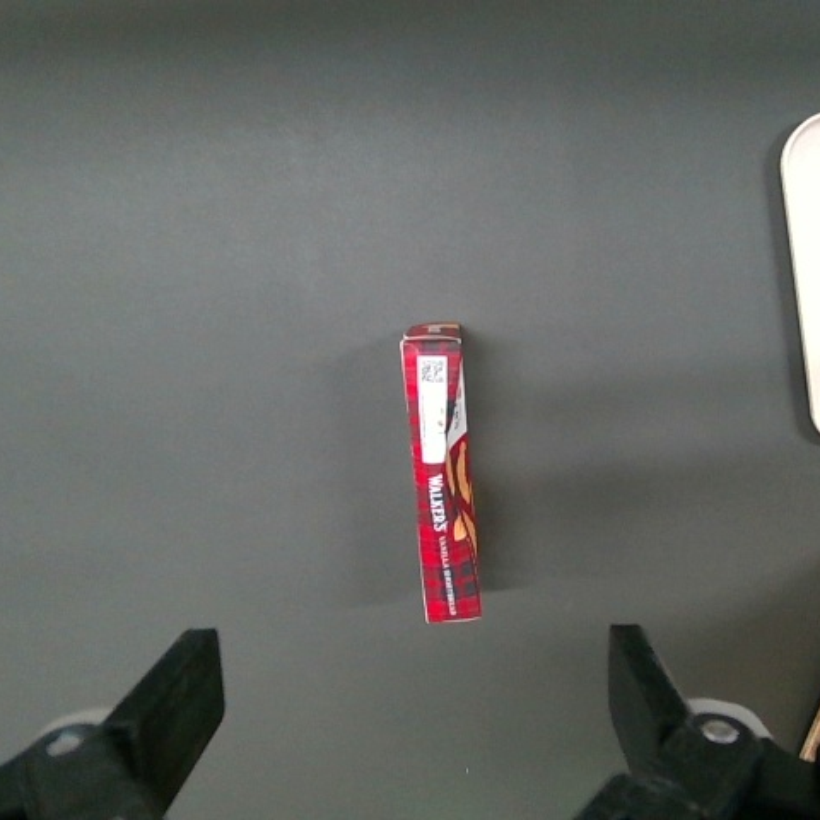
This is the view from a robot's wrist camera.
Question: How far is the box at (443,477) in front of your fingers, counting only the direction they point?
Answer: 289 mm

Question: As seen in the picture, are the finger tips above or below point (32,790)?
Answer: above

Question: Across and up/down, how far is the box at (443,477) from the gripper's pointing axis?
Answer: right by 3 mm, down by 36 mm

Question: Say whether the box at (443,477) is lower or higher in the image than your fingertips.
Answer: higher

